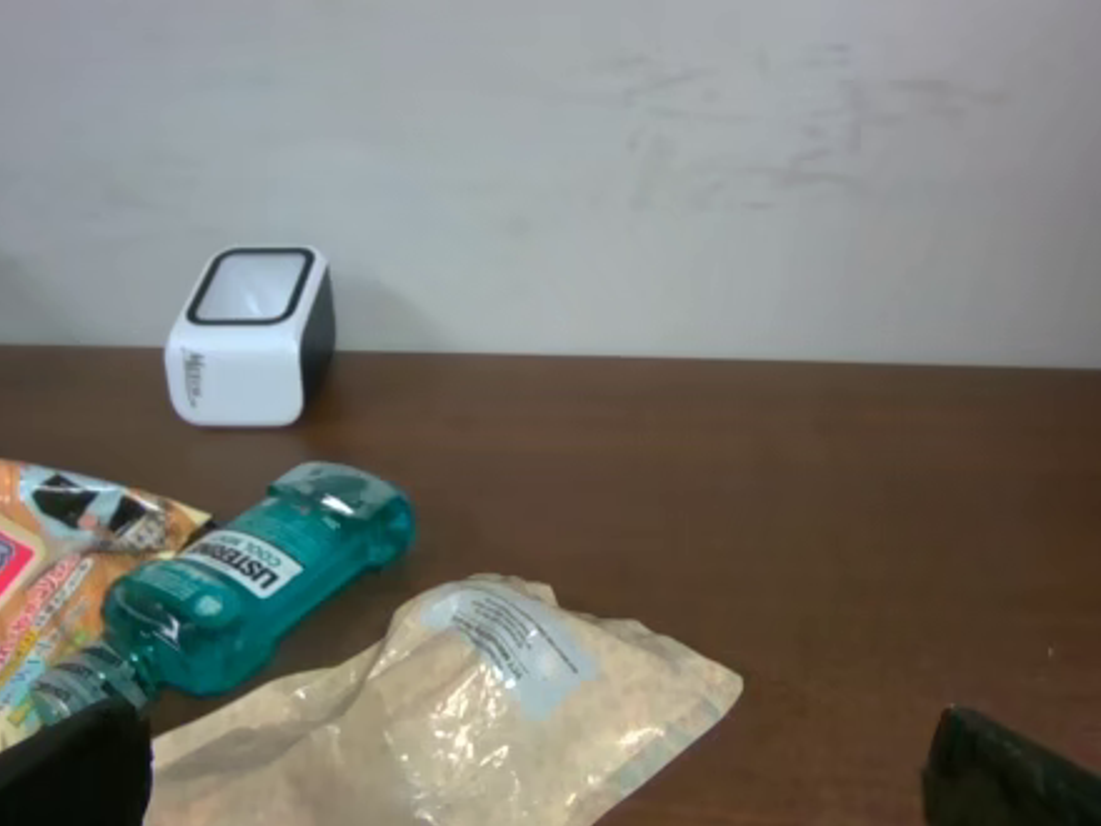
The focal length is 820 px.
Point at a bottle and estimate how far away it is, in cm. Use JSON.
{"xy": [203, 609], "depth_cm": 32.3}
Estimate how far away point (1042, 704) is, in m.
0.318
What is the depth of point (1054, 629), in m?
0.354
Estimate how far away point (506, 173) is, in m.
0.567
